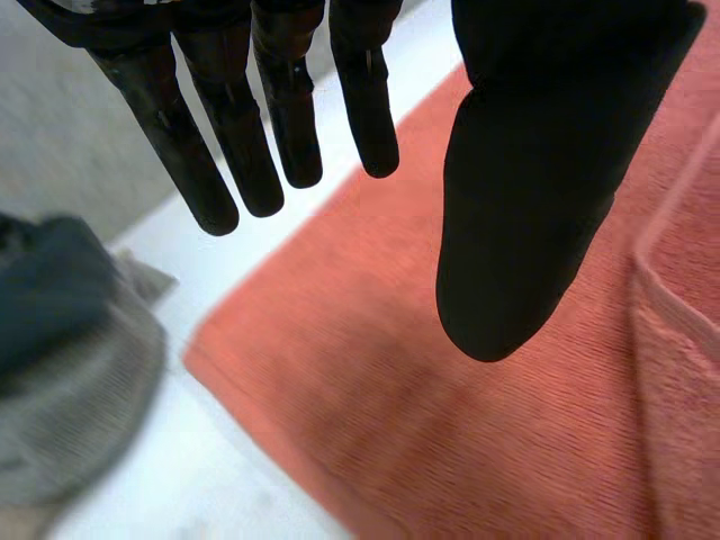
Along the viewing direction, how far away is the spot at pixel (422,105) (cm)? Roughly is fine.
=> 47 centimetres, roughly.
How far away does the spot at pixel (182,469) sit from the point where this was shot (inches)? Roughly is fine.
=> 10 inches from the camera.
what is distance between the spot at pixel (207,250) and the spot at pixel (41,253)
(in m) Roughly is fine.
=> Straight line: 0.17 metres.
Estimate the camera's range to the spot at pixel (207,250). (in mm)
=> Approximately 473 millimetres.
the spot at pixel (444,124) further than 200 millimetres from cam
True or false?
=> true
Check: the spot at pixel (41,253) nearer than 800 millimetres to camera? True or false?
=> true
